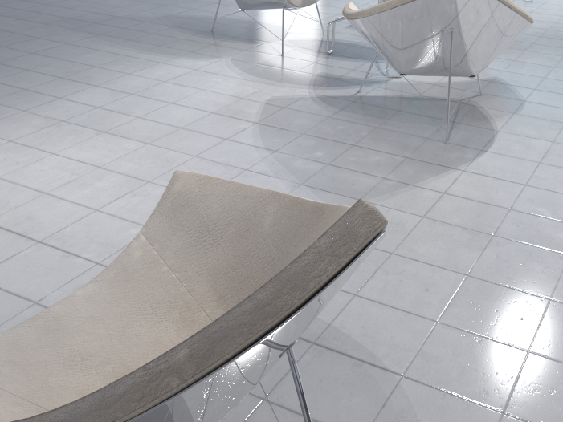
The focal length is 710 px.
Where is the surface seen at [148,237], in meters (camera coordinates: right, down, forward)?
(-0.30, 0.06, 1.64)

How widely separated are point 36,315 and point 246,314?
726 millimetres

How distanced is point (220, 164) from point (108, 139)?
557 millimetres

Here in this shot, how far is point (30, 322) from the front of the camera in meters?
1.44

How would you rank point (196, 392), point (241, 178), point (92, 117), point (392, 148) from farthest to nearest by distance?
point (92, 117), point (392, 148), point (241, 178), point (196, 392)

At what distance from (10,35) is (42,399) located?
394 cm

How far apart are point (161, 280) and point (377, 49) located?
6.82 ft

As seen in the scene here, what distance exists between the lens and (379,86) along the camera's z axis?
386 cm

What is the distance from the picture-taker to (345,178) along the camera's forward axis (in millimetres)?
2791

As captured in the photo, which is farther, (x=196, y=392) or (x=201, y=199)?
(x=201, y=199)

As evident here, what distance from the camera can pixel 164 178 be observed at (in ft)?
9.06

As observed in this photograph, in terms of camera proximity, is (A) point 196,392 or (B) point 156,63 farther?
(B) point 156,63

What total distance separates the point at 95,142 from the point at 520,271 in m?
1.83

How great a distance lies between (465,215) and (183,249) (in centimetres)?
128

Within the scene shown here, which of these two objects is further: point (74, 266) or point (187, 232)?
point (74, 266)

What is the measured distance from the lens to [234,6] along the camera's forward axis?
18.6 feet

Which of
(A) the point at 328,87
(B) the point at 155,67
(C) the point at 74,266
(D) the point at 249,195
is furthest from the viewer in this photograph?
(B) the point at 155,67

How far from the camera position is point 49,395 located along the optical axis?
128 centimetres

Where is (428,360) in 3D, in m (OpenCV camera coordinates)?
(0.38, 0.38, 1.82)

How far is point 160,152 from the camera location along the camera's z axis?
2.99 meters

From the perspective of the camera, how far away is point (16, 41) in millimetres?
4531

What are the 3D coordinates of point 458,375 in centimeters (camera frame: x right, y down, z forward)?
(44, 41, 177)

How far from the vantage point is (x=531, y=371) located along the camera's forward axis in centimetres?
179
